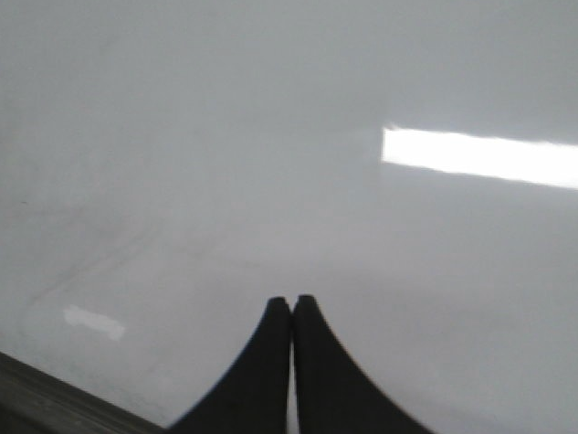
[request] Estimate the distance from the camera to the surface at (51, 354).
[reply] ~0.213 m
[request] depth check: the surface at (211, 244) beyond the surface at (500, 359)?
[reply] yep
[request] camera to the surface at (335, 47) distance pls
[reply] ~0.229 m
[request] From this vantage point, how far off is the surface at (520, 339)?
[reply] ~0.171 m
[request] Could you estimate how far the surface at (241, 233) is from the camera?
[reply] ~0.211 m
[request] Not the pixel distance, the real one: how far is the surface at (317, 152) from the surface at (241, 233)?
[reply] ~0.053 m
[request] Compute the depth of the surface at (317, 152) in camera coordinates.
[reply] ~0.214 m
